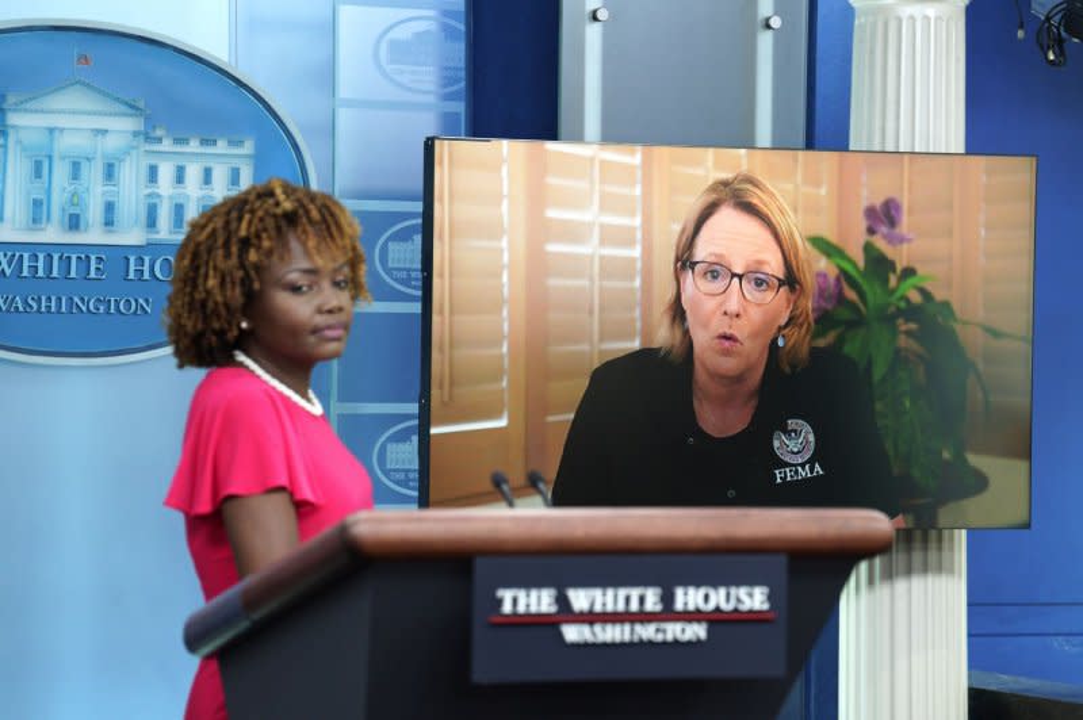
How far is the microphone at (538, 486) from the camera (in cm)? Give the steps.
Edges: (530, 470), (550, 505)
True size parallel to the image plane ≈ 6.1 cm
Size in pixels = √((550 - 530)² + (505 - 470)²) = 40 px
Focal length ≈ 2710 px
Distance from the camera = focal length × true size / size in pixels = 2710 × 6.1 / 40 = 413.3 cm
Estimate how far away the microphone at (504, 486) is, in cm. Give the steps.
Edges: (495, 470), (511, 507)
True size parallel to the image plane ≈ 5.8 cm
Size in pixels = √((511 - 495)² + (507 - 470)²) = 40 px
Distance from the camera = focal length × true size / size in pixels = 2710 × 5.8 / 40 = 392.9 cm
